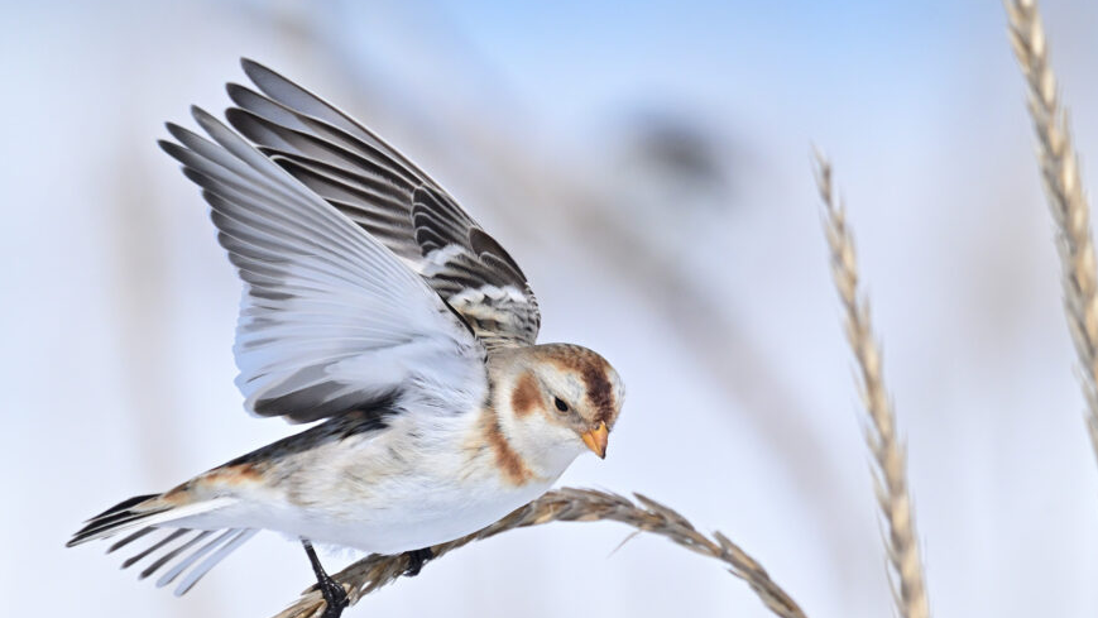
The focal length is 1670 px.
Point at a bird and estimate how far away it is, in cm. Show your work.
Pixel: (361, 355)
Endpoints: (301, 87), (411, 568)
Size in the image = √((411 - 301)² + (568 - 87)²) = 493 px
Actual size ≈ 14.1 cm
Depth = focal length · actual size / size in the image = 1670 · 14.1 / 493 = 47.8 cm
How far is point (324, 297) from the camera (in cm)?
45.2
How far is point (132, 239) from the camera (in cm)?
60.6
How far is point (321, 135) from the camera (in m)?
0.613
